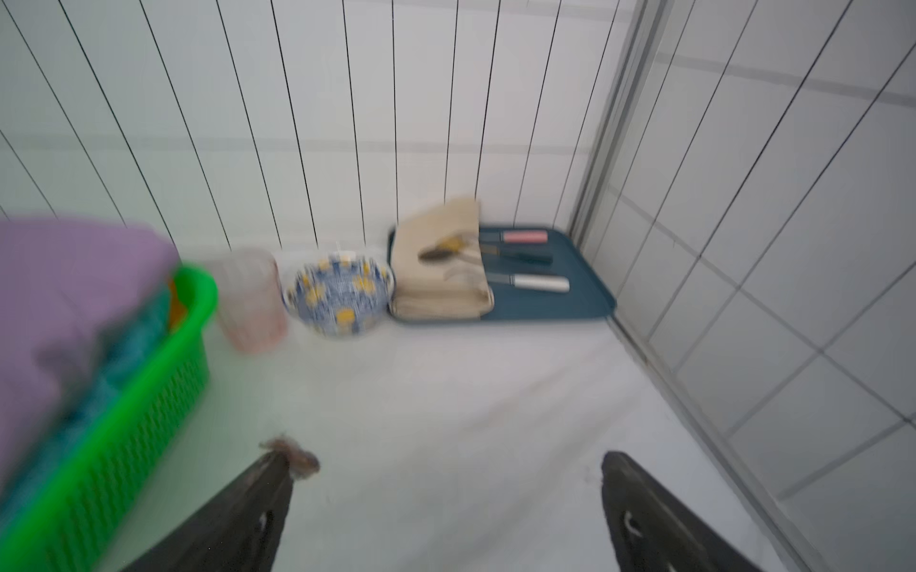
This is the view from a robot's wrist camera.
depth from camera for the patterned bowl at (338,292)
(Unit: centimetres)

39.9 cm.

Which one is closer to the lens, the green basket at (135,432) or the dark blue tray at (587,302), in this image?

The green basket.

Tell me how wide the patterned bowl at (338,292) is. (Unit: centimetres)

11.9 cm.

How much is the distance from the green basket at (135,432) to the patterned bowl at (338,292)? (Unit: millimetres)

214 mm.

